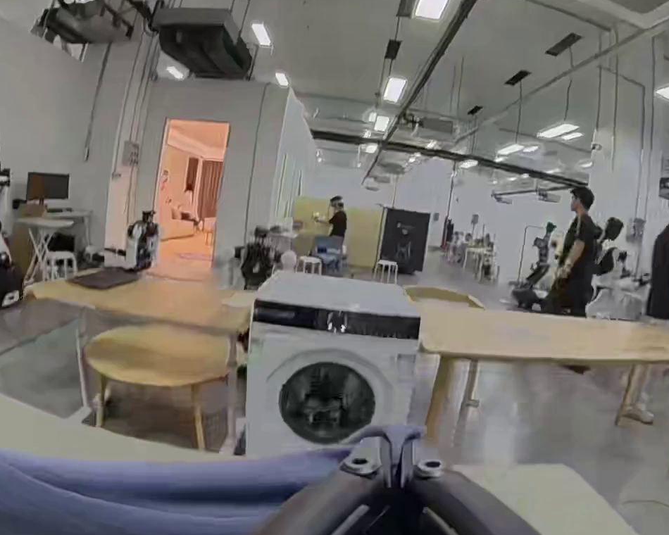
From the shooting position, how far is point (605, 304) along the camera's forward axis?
141.05 inches

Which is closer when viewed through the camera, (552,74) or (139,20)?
(139,20)

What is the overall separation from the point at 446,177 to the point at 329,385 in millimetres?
7264

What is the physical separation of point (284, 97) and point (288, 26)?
2.963 metres

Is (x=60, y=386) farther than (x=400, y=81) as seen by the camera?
No

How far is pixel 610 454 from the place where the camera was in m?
1.815

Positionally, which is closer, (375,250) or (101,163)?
(101,163)

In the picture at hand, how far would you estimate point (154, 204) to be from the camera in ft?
19.981

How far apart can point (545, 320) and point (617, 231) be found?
93.74 inches

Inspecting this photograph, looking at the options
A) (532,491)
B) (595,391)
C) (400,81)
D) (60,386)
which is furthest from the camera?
(400,81)

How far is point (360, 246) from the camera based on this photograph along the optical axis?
783.8cm

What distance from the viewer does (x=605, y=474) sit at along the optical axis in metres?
1.638

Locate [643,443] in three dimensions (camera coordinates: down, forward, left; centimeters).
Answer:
(116.9, 189.9, -196.1)

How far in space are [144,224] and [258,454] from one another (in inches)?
104.19

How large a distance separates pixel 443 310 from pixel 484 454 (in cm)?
85.5

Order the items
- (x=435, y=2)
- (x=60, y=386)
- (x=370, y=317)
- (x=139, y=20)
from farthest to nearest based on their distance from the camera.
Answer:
(x=139, y=20) > (x=435, y=2) > (x=60, y=386) > (x=370, y=317)

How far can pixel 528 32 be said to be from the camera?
5.991 metres

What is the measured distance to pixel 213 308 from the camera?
1524 mm

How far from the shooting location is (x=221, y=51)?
15.903 feet

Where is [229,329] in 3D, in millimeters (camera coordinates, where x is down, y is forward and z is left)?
(207, 1317, 357)

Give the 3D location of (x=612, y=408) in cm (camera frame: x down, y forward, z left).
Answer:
(111.6, 245.8, -211.2)

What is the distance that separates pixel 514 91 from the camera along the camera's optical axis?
27.511ft

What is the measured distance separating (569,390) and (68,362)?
3.830 meters
